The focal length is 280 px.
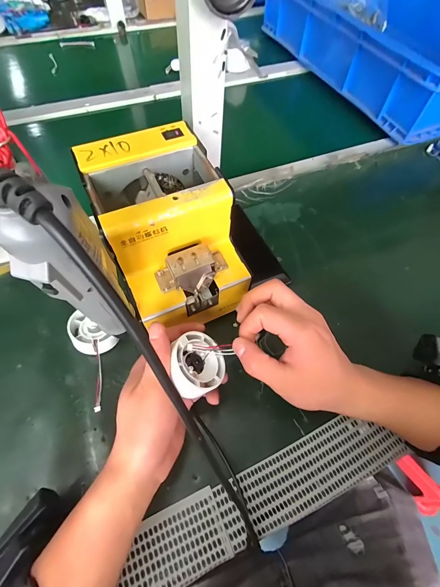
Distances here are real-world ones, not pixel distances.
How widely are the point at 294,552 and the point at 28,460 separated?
1.274 ft

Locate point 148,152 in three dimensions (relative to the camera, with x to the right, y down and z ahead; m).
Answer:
(-0.074, -0.145, 0.288)

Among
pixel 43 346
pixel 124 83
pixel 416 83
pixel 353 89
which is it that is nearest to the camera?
pixel 43 346

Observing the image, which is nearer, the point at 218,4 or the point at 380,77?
the point at 218,4

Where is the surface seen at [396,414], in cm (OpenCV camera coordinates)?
(16.0, 11.0, 25.3)

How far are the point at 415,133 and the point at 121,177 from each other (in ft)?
1.78

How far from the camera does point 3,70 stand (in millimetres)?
724

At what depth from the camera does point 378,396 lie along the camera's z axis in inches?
9.78

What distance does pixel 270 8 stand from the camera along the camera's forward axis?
716mm

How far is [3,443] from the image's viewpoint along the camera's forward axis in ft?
0.94

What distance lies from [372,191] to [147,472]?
524 mm

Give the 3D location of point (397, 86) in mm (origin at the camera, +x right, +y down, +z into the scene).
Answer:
(314, -367, 495)

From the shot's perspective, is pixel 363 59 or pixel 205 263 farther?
pixel 363 59

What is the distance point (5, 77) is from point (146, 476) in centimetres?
100.4

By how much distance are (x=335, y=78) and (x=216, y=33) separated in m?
0.50

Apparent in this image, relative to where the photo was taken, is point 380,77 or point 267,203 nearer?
point 267,203

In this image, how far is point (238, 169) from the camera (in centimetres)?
112.7

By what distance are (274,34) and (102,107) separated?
19.98 inches

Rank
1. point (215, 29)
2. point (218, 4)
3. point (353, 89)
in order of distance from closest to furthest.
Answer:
point (218, 4) → point (215, 29) → point (353, 89)

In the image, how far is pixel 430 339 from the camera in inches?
10.58

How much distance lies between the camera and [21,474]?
10.81 inches

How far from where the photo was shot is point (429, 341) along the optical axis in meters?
0.27

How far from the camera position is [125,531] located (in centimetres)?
21.1
